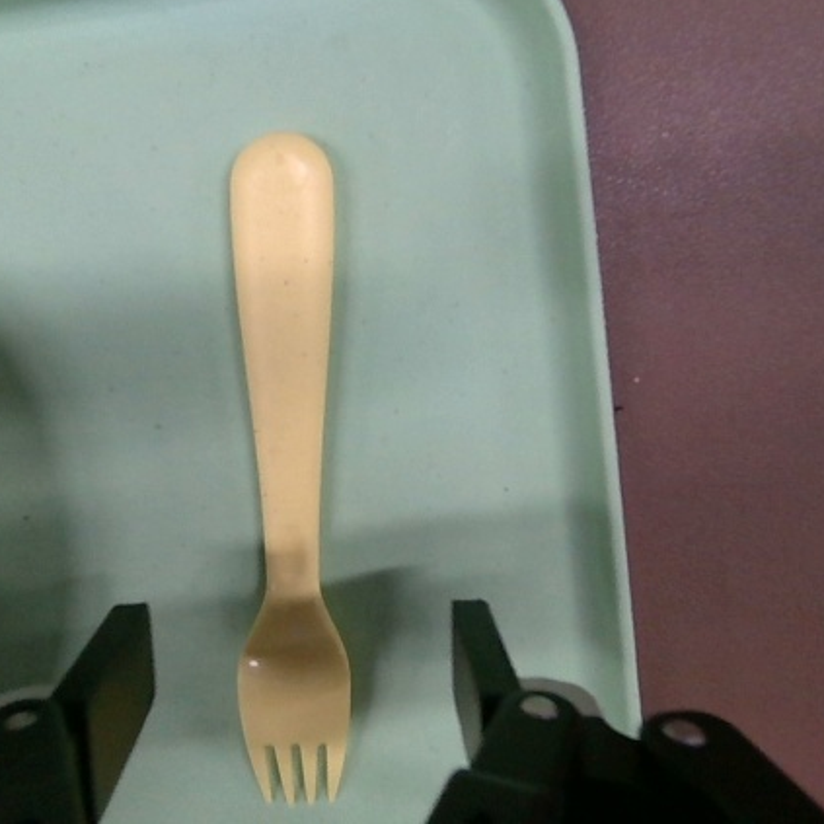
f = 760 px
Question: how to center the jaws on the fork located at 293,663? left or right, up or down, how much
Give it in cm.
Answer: Approximately 0.2 centimeters left and 0.9 centimeters down.

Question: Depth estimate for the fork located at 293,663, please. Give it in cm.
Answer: About 17.0 centimeters from the camera.

